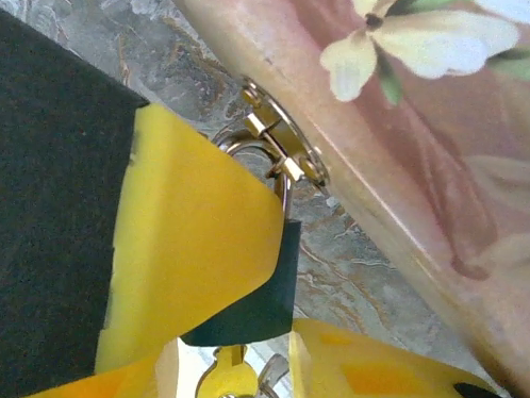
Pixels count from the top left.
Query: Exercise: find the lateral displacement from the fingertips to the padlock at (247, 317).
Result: 0.3cm right
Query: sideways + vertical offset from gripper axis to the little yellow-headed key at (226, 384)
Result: 0.2cm left, then 1.5cm down
